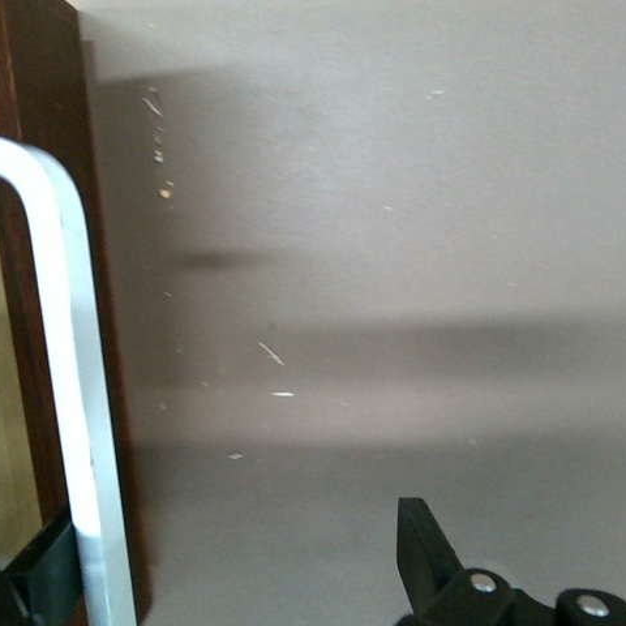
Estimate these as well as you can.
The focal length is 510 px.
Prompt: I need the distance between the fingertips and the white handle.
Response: about 11.4 centimetres

